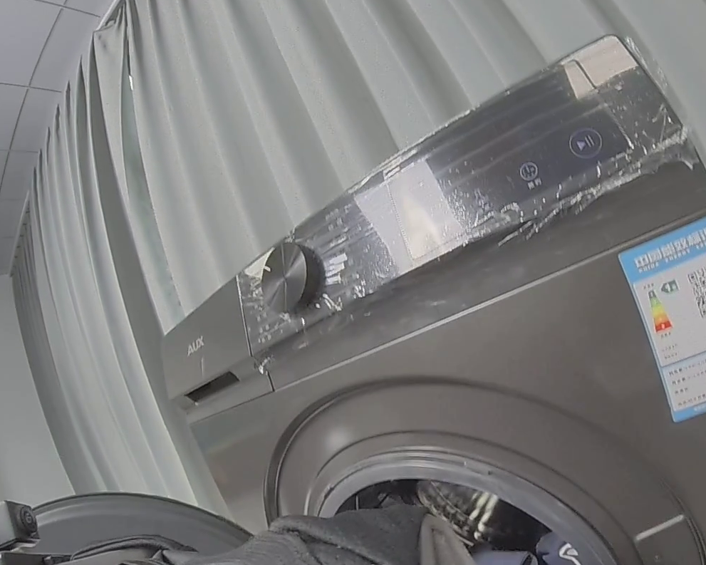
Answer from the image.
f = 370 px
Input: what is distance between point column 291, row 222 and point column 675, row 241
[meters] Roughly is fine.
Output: roughly 1.01 m
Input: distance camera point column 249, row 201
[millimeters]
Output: roughly 1144 mm
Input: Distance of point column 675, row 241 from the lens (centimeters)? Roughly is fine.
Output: roughly 16 cm
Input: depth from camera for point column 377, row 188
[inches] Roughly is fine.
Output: roughly 11 in
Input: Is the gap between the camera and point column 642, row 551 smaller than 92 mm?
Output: nope
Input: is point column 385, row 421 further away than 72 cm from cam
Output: nope
